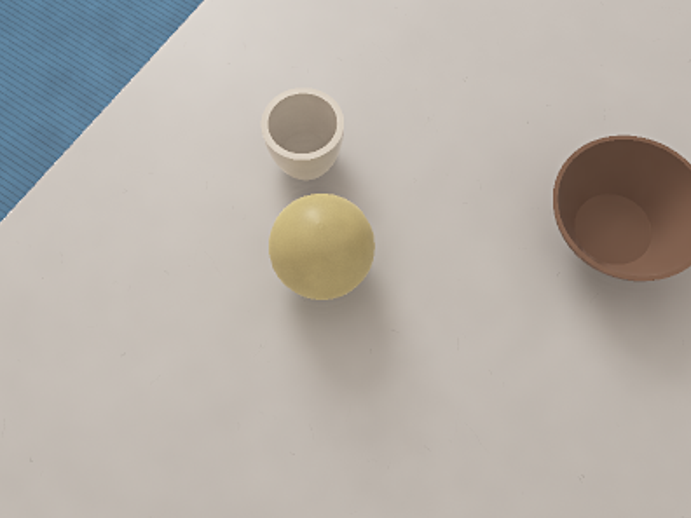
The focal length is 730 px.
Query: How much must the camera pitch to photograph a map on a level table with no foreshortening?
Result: 21°.
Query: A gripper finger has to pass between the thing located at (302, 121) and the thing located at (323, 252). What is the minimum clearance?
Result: 2.0 centimeters.
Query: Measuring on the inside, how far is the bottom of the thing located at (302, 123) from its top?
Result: 3.4 centimeters.
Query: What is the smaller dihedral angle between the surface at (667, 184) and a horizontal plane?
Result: 59°.
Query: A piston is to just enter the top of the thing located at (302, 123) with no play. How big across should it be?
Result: 3.9 centimeters.
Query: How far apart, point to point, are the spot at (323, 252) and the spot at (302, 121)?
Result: 10.9 centimeters.
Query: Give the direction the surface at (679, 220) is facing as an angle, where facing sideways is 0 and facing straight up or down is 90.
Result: 32°.
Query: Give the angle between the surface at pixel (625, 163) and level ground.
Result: 59°.
